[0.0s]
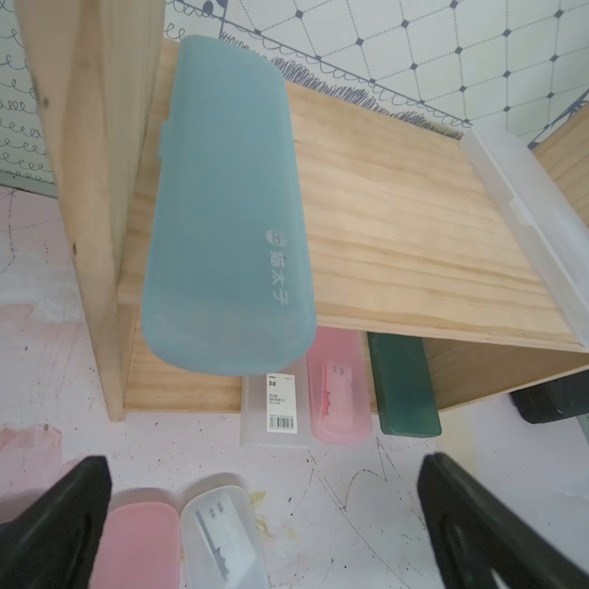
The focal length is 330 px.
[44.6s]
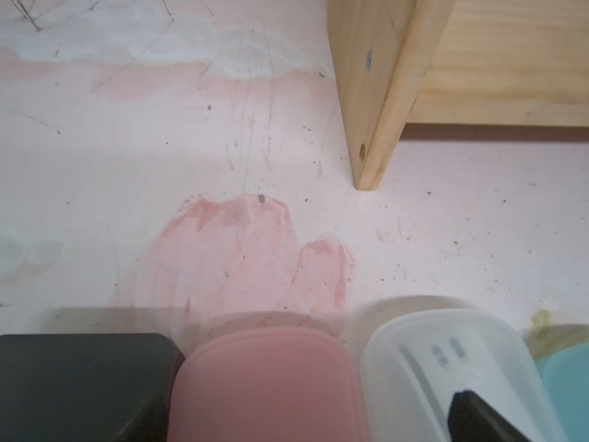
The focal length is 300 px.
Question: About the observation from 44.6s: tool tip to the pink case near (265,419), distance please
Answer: 28 mm

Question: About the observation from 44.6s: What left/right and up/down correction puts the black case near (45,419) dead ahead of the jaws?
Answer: 90 mm to the left / 10 mm down

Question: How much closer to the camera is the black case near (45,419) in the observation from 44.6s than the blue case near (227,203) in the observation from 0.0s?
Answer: 55 mm

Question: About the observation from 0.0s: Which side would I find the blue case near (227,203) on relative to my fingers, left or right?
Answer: left

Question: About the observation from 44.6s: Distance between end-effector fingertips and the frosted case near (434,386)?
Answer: 60 mm

